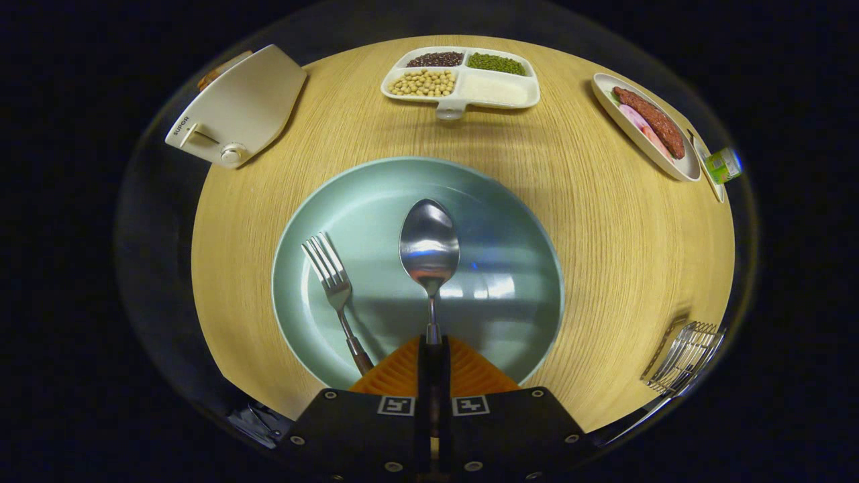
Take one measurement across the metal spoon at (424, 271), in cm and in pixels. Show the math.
Real span: about 3.3 cm
Edge pixels: (406, 271), (455, 271)
Apparent span = 455 - 406 = 49 px
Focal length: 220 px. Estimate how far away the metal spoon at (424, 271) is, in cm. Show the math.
Distance = focal length * real span / apparent span = 220 * 3.3 / 49 = 14.8 cm
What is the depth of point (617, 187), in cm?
14.8
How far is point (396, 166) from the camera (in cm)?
13.9
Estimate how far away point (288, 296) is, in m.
0.144
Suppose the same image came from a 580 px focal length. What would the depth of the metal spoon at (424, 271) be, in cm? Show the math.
Distance = focal length * real span / apparent span = 580 * 3.3 / 49 = 39.1 cm
